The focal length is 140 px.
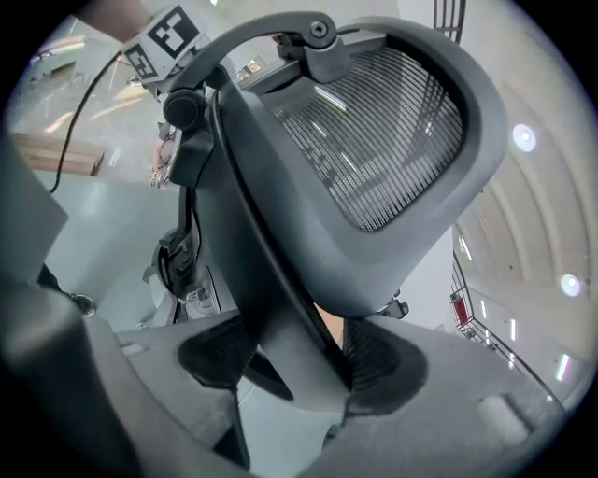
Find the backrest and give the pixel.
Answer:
[374,141]

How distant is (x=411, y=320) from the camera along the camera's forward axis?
255.8 cm
